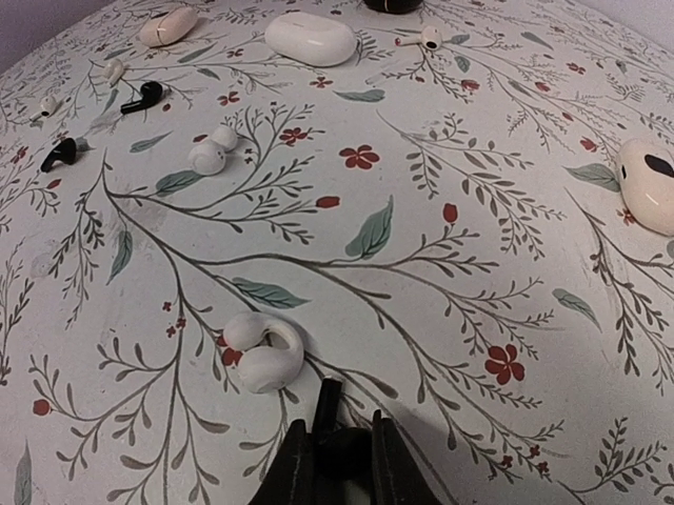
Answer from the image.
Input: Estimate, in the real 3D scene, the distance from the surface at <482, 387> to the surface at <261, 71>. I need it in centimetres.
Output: around 21.1 centimetres
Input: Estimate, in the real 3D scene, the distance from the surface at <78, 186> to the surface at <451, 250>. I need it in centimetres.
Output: around 19.3 centimetres
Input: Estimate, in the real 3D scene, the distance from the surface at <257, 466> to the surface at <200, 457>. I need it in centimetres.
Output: around 1.9 centimetres
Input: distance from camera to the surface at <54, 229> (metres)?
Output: around 0.147 metres
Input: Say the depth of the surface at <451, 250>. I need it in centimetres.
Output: around 12.9 centimetres
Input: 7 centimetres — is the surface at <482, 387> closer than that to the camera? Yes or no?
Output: no
